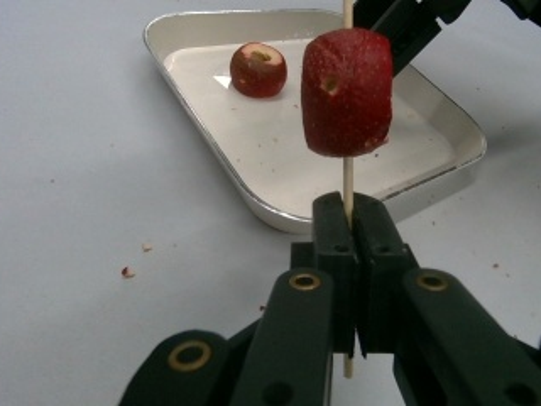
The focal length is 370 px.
Estimate depth: the tray at (286,144).
Options: 178 mm | 96 mm
178 mm
Between the surface at (169,288) and the tray at (286,144), how far is it?
Options: 48 mm | 290 mm | 88 mm | 159 mm
88 mm
For the surface at (477,104) and the surface at (185,261), how much farther from the camera is the first?
Options: 184 mm | 123 mm
123 mm
What distance is the surface at (127,257) from the camera at?
Options: 74 mm | 129 mm | 224 mm | 391 mm
129 mm
distance from the surface at (464,192) to the surface at (185,261)?
Options: 147 mm | 94 mm
147 mm
Any idea how far the surface at (127,257) is from the surface at (536,300)?
Options: 90 mm | 321 mm | 47 mm | 170 mm
170 mm
Compute the depth difference, the surface at (519,120) minus the surface at (464,192).
Options: 66 mm | 144 mm | 314 mm
66 mm
